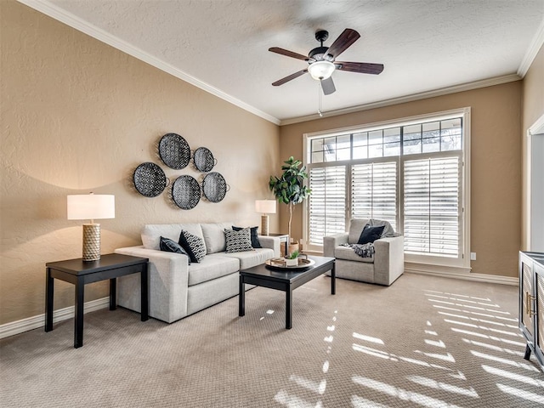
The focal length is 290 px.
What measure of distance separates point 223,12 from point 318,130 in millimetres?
3459

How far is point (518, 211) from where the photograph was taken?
161 inches

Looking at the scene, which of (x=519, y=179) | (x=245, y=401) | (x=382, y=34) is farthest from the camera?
(x=519, y=179)

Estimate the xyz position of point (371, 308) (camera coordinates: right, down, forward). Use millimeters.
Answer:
(1081, 1146, 3172)

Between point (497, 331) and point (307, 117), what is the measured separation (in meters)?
4.71

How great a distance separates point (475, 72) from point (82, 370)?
5.50 metres

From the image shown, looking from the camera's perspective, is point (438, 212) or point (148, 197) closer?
point (148, 197)

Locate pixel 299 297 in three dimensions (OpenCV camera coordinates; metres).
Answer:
(0.34, 1.14, 3.54)

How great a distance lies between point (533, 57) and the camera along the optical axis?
3465 mm

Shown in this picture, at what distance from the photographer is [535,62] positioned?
3400mm

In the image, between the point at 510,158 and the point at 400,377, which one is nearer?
the point at 400,377

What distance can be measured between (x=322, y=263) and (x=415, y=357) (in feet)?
4.49

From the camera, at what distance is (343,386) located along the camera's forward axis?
71.7 inches

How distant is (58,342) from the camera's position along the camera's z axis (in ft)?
7.80

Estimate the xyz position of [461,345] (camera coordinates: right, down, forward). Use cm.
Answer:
(154, 115, 236)

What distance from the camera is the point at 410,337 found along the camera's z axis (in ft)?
8.17

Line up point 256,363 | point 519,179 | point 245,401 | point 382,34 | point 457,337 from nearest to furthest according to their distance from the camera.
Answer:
point 245,401, point 256,363, point 457,337, point 382,34, point 519,179

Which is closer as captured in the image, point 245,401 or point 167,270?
point 245,401

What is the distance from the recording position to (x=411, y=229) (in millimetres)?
4875

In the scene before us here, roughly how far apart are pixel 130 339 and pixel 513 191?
509 centimetres

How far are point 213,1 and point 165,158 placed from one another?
193cm

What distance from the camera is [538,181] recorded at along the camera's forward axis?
354 centimetres

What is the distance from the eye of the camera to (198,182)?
14.5 feet
